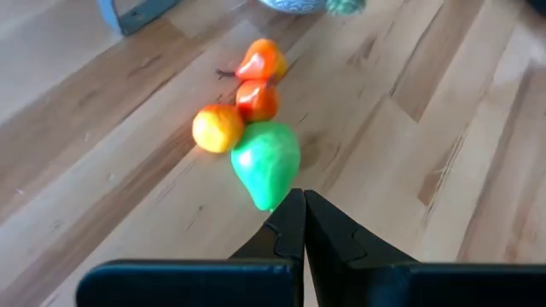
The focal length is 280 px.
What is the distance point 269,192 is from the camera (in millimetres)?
183

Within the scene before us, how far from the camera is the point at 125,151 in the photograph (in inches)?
6.88

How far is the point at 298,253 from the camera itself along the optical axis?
0.059m

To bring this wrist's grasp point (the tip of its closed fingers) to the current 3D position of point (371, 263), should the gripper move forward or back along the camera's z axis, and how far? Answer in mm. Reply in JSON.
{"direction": "back", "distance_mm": 57}

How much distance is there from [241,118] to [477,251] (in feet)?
0.776

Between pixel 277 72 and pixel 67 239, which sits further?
pixel 277 72

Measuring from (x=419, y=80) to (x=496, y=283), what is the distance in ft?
0.913

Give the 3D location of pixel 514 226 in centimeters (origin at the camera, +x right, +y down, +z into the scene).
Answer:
(23.0, 6.8, 26.3)

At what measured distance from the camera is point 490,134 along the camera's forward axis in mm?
284

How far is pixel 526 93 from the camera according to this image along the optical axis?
12.70 inches

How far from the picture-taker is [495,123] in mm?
291

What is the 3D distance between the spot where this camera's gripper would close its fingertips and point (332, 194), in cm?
10.8

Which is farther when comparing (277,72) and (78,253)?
(277,72)

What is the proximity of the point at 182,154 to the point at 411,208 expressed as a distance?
0.188 metres

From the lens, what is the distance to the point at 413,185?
0.778 ft

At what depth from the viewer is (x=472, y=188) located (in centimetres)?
25.8

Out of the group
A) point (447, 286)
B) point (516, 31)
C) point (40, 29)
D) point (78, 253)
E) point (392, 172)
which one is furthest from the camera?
point (516, 31)

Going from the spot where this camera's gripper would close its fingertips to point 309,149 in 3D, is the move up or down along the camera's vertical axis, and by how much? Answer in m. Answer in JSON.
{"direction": "up", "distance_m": 0.024}

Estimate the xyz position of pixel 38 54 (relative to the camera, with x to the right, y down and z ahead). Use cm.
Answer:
(-15.0, -6.4, 17.3)

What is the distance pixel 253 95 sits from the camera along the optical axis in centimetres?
18.5

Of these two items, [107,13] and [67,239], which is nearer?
[67,239]

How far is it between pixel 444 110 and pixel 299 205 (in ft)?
0.827

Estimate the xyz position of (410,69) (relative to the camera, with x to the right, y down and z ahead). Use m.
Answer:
(0.135, -0.085, 0.272)

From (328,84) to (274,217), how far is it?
182 millimetres

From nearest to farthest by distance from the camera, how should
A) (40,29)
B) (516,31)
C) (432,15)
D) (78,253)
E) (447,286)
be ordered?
(447,286) → (78,253) → (40,29) → (432,15) → (516,31)

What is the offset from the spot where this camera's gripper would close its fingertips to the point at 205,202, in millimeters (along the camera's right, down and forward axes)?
(-56, 12, 72)

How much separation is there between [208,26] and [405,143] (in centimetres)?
19.4
